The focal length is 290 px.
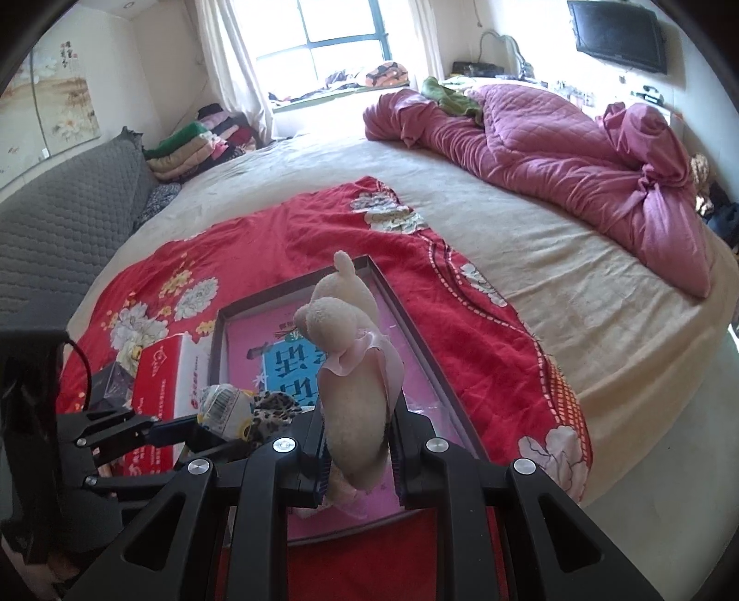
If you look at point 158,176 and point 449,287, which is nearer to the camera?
point 449,287

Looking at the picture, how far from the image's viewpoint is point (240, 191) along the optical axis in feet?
2.92

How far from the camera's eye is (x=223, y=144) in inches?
60.11

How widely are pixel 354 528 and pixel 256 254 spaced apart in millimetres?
485

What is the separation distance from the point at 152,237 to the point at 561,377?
118.5 cm

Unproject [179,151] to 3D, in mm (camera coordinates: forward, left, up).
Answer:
(1361, 1224, 1090)

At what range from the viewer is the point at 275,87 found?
2330 mm

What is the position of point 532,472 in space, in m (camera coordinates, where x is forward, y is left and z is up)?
(0.059, -0.046, -0.042)

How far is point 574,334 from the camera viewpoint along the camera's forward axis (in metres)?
0.27

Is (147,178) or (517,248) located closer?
(517,248)

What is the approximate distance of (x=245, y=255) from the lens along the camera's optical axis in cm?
52.2

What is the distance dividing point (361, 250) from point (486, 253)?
0.617ft

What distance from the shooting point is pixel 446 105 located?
2.462 feet

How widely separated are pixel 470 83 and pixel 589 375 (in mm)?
1437

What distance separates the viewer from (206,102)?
178.0 centimetres

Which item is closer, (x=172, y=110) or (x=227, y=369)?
(x=227, y=369)

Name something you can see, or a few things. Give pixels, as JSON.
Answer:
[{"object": "pink dress", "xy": [393, 371]}]

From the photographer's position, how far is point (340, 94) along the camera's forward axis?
86.21 inches
